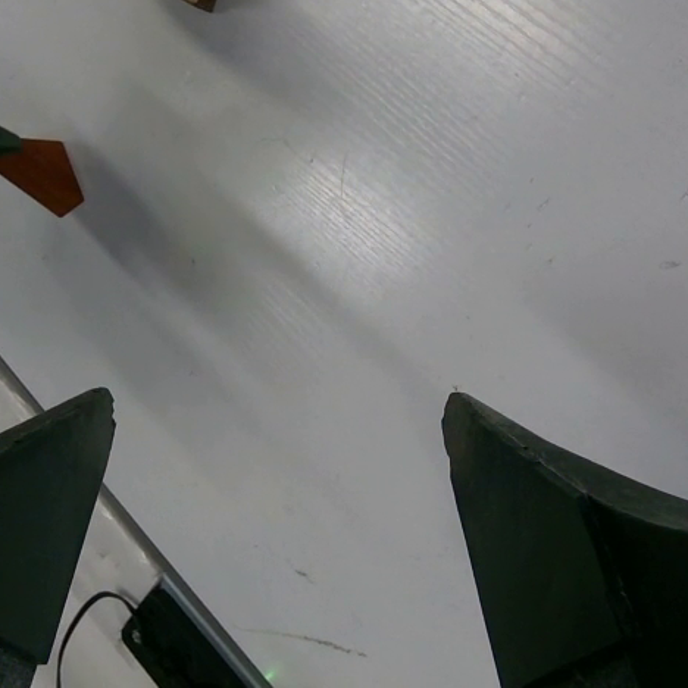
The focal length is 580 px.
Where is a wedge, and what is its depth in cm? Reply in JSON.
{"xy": [40, 175], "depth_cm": 36.0}
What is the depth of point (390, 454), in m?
0.295
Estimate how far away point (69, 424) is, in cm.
12.3
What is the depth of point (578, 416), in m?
0.244
